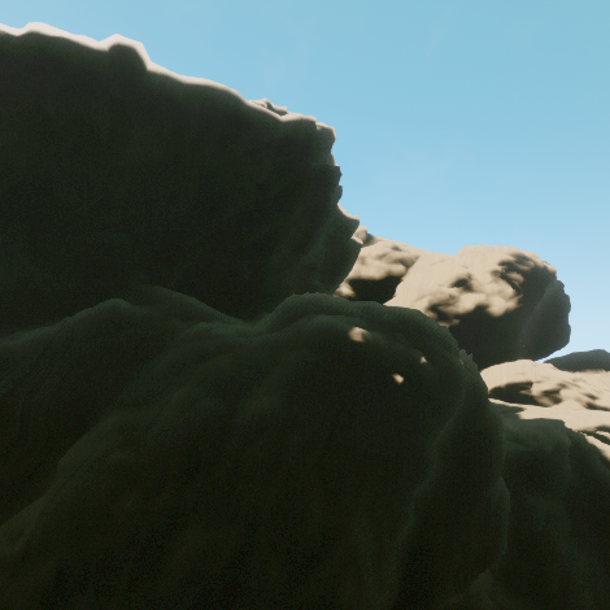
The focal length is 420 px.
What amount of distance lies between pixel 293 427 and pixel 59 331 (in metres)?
14.4

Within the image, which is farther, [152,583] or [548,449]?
[548,449]

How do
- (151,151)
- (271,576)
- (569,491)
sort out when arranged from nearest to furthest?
(271,576) < (569,491) < (151,151)

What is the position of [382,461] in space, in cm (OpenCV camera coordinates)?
(235, 480, 1339)

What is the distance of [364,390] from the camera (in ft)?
46.7

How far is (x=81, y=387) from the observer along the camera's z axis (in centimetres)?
1801

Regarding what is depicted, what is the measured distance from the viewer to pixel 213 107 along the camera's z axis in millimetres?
29725

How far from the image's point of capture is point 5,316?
2431cm

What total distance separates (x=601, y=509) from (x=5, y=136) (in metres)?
40.8

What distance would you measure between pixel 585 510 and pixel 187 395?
23374 mm

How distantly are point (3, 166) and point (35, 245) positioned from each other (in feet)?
17.5

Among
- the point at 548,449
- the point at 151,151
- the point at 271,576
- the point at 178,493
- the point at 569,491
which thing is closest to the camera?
the point at 271,576

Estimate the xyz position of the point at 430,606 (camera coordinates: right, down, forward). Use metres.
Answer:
(4.41, 10.71, 15.88)

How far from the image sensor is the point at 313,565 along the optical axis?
35.5 feet

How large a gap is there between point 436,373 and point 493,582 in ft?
37.4

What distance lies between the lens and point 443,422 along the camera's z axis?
50.8 ft

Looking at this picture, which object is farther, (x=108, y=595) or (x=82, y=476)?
(x=82, y=476)

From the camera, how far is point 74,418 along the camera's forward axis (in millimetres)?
17951

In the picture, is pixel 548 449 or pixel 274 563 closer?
pixel 274 563

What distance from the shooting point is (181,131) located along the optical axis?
29206mm

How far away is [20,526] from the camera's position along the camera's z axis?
1318 centimetres

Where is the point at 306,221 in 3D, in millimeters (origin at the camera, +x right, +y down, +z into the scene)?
(87, -7665, 37253)

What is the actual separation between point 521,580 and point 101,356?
21.9 metres
